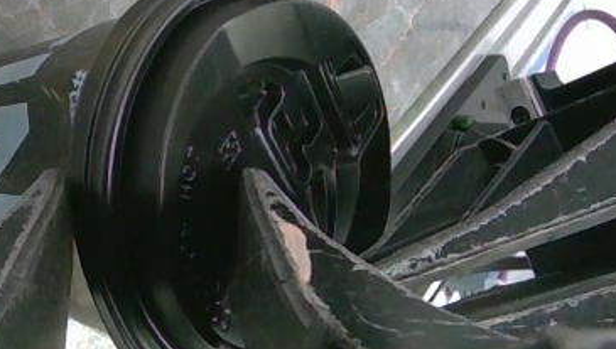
**Would you say point (260, 211) is behind the round black lid near (230, 149), depth-wise, from the camera's view?**
no

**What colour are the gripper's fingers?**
Black, with greyish worn edges

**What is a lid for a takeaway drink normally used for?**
It is used to cover a cup and help prevent the drink from spilling.

**I want to know how far the round black lid near (230, 149) is from point (321, 154).**
0.031 m

**Please report the distance between the lens and the point near (0, 137).**
0.160 m

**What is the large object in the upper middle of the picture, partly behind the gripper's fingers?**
A plastic cup lid

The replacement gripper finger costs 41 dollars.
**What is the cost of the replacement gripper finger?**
41 dollars

